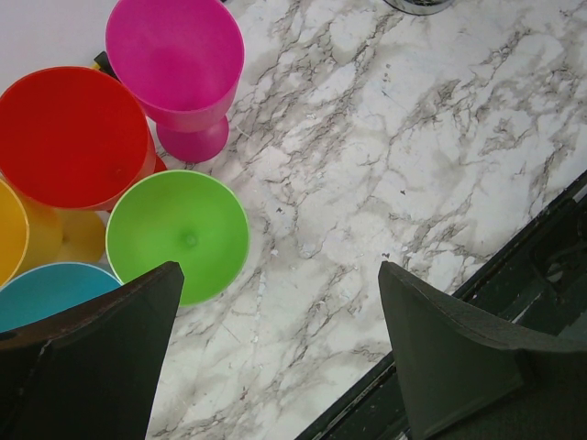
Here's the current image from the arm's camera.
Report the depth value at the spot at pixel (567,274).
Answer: approximately 47.3 centimeters
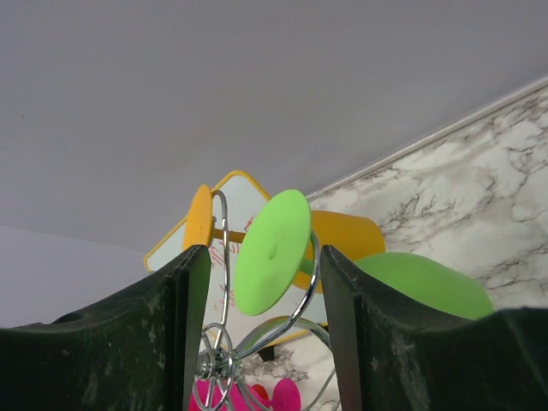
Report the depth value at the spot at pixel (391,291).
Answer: approximately 9.0 centimeters
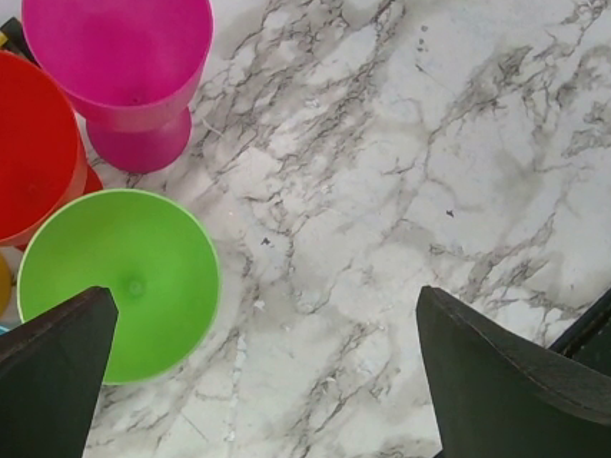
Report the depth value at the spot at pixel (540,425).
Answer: approximately 7.9 centimeters
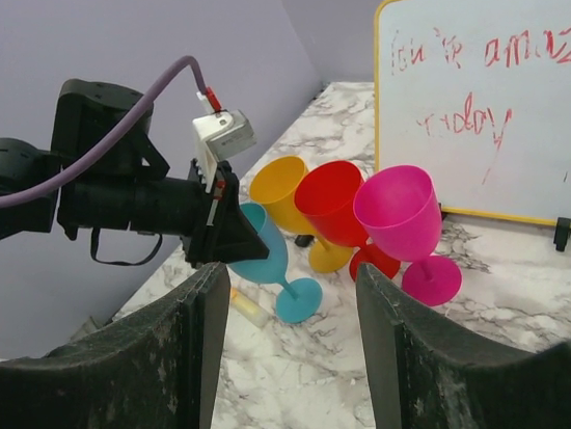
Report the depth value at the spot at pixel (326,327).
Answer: approximately 54.1 centimeters
